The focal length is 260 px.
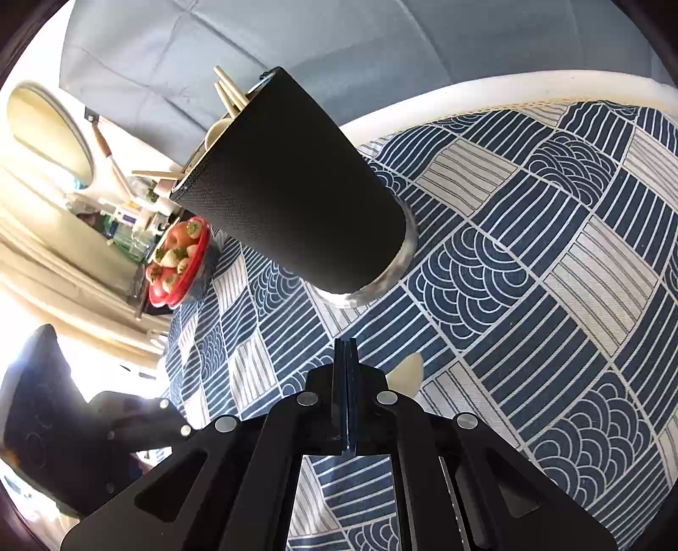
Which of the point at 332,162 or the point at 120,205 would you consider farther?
the point at 120,205

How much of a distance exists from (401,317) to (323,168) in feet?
0.388

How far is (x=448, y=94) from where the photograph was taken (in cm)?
25.0

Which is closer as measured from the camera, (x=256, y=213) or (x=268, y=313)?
(x=256, y=213)

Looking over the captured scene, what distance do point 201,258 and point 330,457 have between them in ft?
1.101

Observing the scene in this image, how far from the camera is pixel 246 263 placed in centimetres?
36.3

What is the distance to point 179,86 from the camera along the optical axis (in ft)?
0.928

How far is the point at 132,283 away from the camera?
0.862 meters

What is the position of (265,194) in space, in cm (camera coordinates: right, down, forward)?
(-3.7, -4.5, 12.4)

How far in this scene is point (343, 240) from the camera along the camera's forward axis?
0.166 m

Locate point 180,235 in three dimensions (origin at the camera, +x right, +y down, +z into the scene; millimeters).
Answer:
(-271, -80, 385)

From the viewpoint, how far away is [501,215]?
16.4 cm

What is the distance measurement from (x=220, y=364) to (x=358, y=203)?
27.7 cm

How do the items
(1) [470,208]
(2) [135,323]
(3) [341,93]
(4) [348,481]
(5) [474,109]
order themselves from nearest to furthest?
1. (4) [348,481]
2. (1) [470,208]
3. (5) [474,109]
4. (3) [341,93]
5. (2) [135,323]

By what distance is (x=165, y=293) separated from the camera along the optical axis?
36.7 centimetres

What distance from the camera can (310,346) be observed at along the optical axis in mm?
230

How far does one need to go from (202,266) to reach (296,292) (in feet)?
0.685

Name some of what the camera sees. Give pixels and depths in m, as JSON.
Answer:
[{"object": "black utensil cup", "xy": [297, 199], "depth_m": 0.134}, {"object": "white-edged table", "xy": [466, 96], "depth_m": 0.234}]
